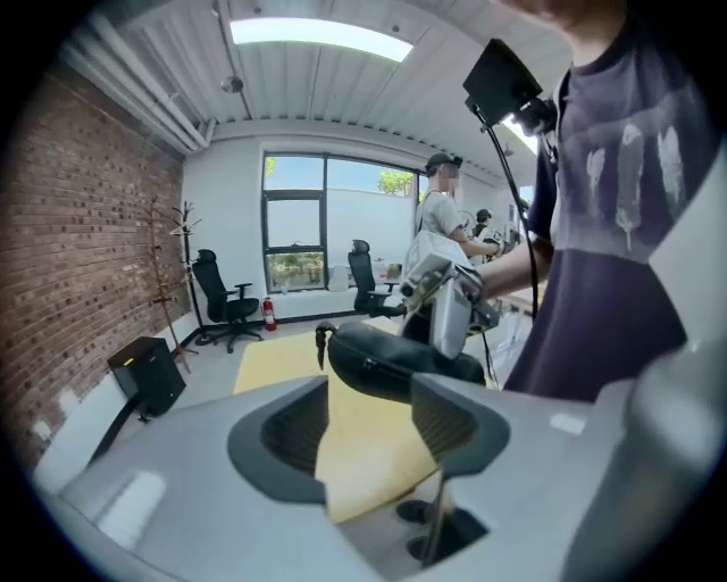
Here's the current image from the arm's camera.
Distance (point column 301, row 156, the case seen at column 399, row 357): 10.0 feet
the case seen at column 399, row 357 z distance from camera: 0.4 feet
measured depth of point column 499, row 285: 0.8 feet
farther from viewpoint point column 493, row 174 vs point column 289, row 302: point column 493, row 174
nearer of point column 272, row 330 and point column 309, row 272: point column 272, row 330
point column 301, row 156 depth from viewpoint: 6.9 feet
estimated 3D distance, point column 289, row 302 to point column 499, row 285: 8.2 feet
point column 291, row 241 → point column 309, row 272 length: 1.8 feet
